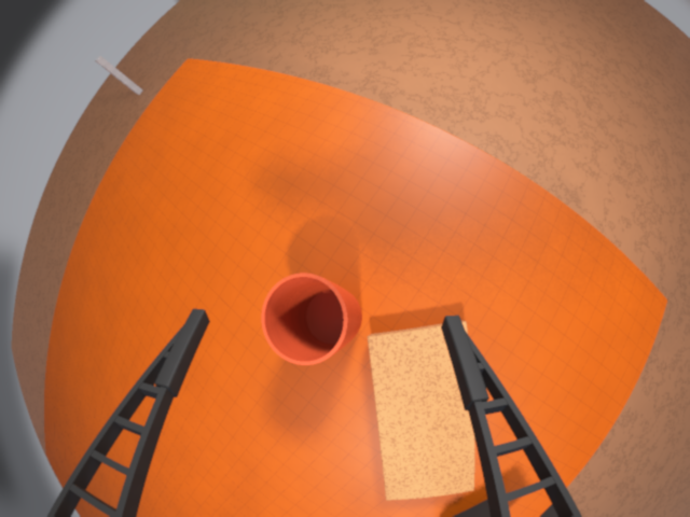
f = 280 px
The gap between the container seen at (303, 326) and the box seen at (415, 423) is 10mm.
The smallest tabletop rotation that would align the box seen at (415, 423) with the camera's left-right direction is 83°.
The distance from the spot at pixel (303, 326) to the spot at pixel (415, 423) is 141mm.
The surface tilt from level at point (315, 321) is 0°.
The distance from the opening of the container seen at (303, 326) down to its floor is 79mm.
